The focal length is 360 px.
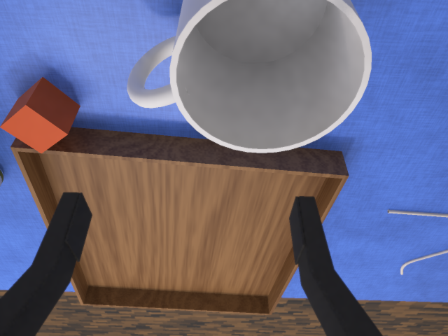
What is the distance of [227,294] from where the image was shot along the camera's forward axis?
1.796ft

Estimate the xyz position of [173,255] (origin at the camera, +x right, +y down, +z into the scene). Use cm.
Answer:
(-6.4, 11.1, 46.2)

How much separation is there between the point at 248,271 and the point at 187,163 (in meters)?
0.250

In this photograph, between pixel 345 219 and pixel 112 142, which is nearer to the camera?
pixel 112 142

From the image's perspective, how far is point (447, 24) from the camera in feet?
0.786

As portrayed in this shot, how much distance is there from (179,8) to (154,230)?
26.1 cm

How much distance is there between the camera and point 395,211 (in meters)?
0.389

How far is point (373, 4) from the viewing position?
23.0 cm

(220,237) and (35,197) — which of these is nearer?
(35,197)

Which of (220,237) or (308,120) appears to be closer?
(308,120)

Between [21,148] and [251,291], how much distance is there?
0.379 m

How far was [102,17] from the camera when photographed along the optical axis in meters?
0.238

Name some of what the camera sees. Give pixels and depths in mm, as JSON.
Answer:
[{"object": "tray", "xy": [181, 216], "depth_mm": 399}, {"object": "mug", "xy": [261, 71], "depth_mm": 250}, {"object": "block", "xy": [41, 116], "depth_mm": 257}]

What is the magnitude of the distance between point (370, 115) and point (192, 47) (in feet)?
0.528

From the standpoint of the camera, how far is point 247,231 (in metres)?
0.421

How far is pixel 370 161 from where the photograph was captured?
1.102 ft

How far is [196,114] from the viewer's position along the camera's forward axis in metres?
0.190

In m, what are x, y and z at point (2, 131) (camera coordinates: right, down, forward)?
(-0.191, -0.031, 0.314)
